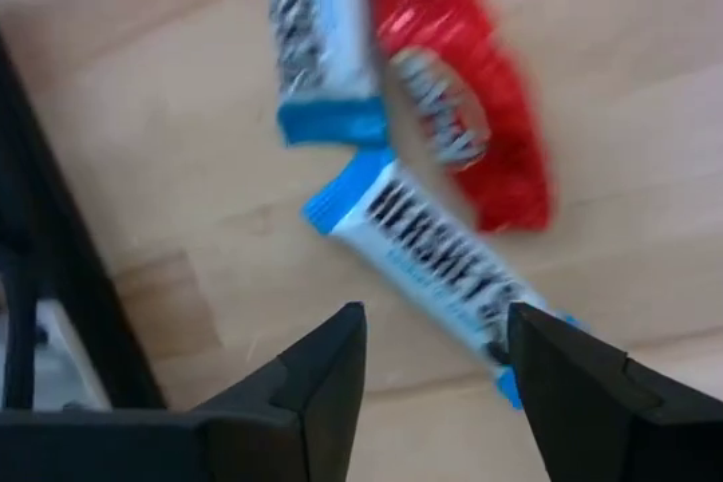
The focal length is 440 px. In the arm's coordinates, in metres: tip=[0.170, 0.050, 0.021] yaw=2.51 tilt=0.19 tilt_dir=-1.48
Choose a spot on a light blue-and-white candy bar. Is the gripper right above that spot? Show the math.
Light blue-and-white candy bar: pixel (435, 269)
Where the gripper would land: (442, 290)
Gap right in the picture ≈ -0.002 m
Gap up in the picture ≈ 0.006 m
Picture right, in the arm's axes = (cos(yaw), sin(yaw)) = (cos(2.51), sin(2.51)) = (-0.807, 0.590)
Picture up, in the arm's axes = (-sin(yaw), cos(yaw)) = (-0.590, -0.807)
Move = gap right × picture right + gap up × picture up = -0.002 × (-0.807, 0.590) + 0.006 × (-0.590, -0.807) = (-0.002, -0.006) m
New position = tip + move = (0.170, 0.050) + (-0.002, -0.006) = (0.168, 0.044) m
Distance to move = √((-0.002)² + (-0.006)²) = 0.006 m
Lined up (within 0.02 m)? 0.006 < 0.02, so yes
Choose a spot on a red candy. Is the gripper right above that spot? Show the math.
Red candy: pixel (469, 113)
Where the gripper would land: (442, 290)
Gap right in the picture ≈ 0.007 m
Gap up in the picture ≈ 0.052 m
Picture right, in the arm's axes = (cos(yaw), sin(yaw)) = (cos(2.51), sin(2.51)) = (-0.807, 0.590)
Picture up, in the arm's axes = (-sin(yaw), cos(yaw)) = (-0.590, -0.807)
Move = gap right × picture right + gap up × picture up = 0.007 × (-0.807, 0.590) + 0.052 × (-0.590, -0.807) = (-0.036, -0.038) m
New position = tip + move = (0.170, 0.050) + (-0.036, -0.038) = (0.134, 0.012) m
Distance to move = √((-0.036)² + (-0.038)²) = 0.052 m
Lined up (within 0.02 m)? 0.052 ≥ 0.02, so no
